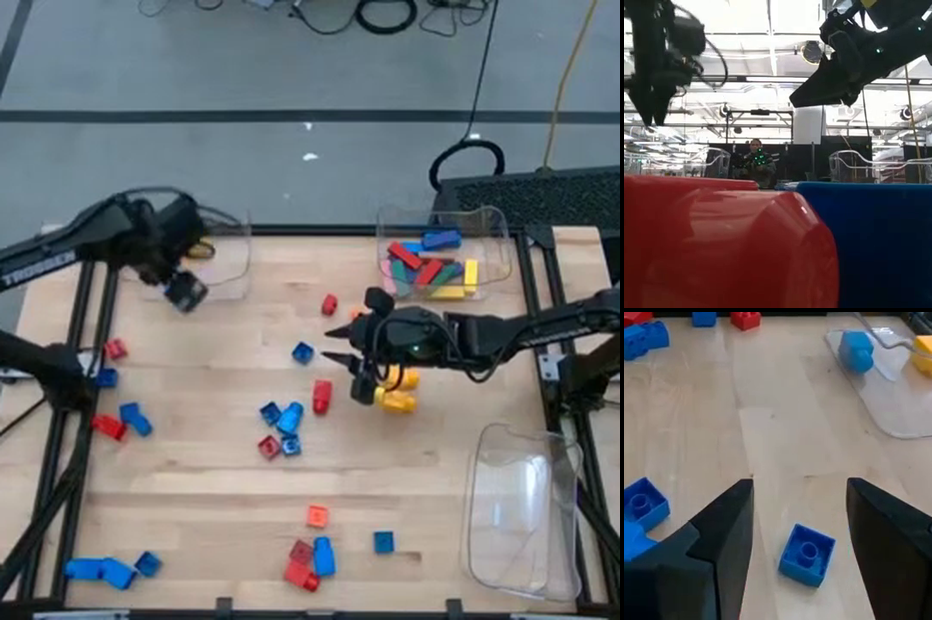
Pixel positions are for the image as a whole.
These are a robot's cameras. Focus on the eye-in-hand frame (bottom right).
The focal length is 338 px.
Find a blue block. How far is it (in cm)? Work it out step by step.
Pixel: (807, 551)
Opposite edges: (796, 580), (817, 530)
Apparent span = sqrt((817 - 796)^2 + (580 - 530)^2) = 54 px
Physical span: about 3.8 cm
Distance = focal length * physical span / apparent span = 338 * 3.8 / 54 = 23.8 cm
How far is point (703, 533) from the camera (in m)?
0.069
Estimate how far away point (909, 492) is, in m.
0.311
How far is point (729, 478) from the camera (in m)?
0.305
